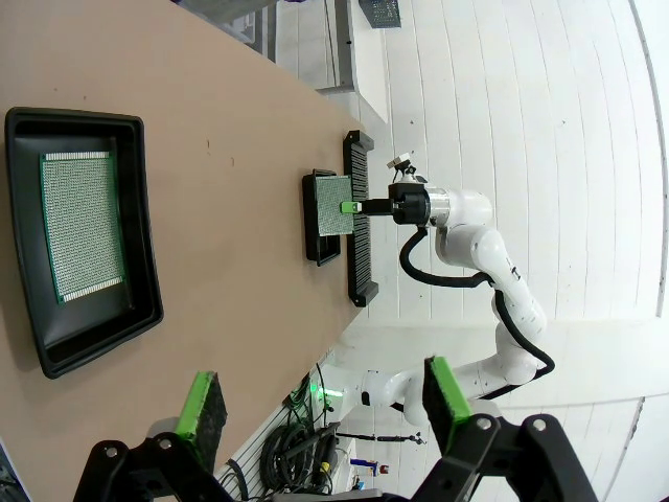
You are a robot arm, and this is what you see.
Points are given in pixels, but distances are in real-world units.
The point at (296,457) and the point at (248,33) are 213.9 cm apart.
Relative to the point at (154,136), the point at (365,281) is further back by 76.8 cm.
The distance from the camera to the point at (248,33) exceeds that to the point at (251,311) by 138.0 cm.
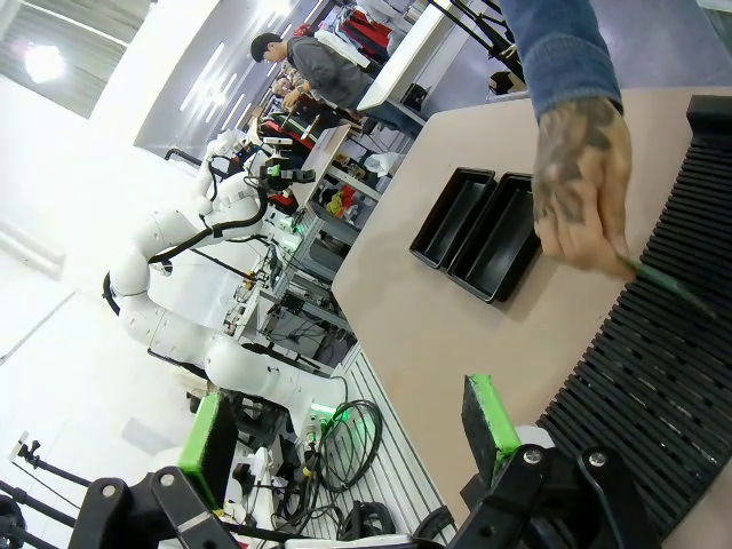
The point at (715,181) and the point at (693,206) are 3.5 cm apart.
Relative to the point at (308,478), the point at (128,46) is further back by 216.3 cm.
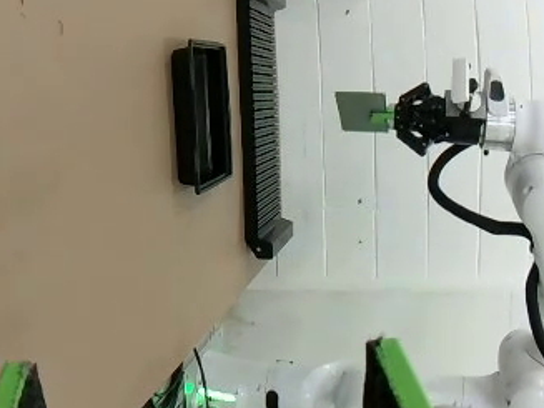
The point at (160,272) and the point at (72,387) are 21.5 cm apart.
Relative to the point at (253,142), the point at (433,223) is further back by 113.9 cm.
